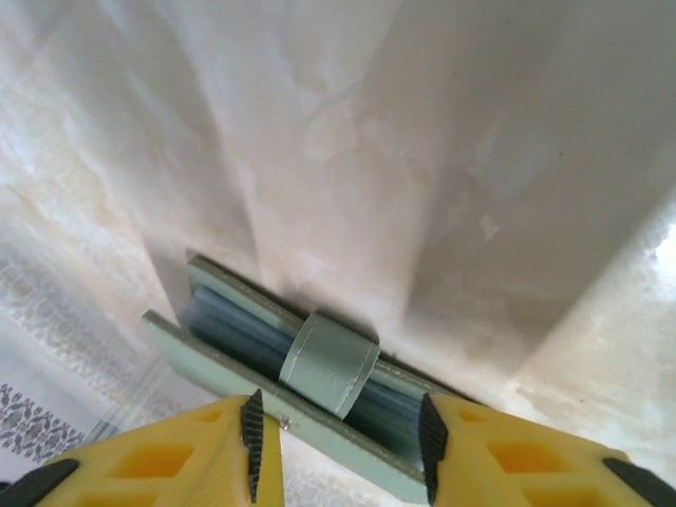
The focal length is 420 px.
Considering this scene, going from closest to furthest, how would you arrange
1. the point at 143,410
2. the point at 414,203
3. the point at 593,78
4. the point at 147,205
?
1. the point at 593,78
2. the point at 414,203
3. the point at 147,205
4. the point at 143,410

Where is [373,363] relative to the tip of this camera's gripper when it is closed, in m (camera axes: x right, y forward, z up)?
(0.009, 0.016, 0.008)

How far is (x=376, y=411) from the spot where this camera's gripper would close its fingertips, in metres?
0.031

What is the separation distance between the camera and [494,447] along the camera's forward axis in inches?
2.70

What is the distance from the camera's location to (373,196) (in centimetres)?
7.8

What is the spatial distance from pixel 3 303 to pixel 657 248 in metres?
0.424

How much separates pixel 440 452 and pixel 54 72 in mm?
116

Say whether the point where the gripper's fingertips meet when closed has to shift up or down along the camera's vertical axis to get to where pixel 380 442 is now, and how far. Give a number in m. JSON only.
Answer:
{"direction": "down", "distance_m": 0.020}

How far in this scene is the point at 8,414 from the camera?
0.629 metres

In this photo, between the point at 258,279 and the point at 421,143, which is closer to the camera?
the point at 421,143

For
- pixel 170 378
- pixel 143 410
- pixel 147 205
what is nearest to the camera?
pixel 147 205

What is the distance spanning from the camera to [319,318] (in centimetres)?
11.2

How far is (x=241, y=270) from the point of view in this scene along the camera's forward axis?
121 millimetres

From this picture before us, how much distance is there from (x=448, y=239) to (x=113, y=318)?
204 mm

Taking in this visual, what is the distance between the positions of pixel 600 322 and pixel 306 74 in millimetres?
68

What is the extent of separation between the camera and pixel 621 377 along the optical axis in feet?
0.278

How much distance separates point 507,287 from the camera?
0.262 ft

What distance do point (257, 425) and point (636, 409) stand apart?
0.087m

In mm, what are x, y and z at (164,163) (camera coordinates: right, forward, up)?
(-41, 98, 23)

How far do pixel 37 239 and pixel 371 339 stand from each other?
157 millimetres

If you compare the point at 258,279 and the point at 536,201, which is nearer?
the point at 536,201

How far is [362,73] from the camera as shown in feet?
0.200

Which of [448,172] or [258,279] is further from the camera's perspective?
[258,279]

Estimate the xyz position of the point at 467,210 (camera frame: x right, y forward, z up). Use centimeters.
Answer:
(2.2, 7.1, 0.8)

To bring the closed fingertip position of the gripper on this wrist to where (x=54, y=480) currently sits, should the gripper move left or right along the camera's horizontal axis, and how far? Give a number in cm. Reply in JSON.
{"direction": "left", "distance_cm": 4.1}

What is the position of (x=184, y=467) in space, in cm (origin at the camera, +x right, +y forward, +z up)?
(-2.3, 6.2, -3.1)

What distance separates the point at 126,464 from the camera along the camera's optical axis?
2.67 inches
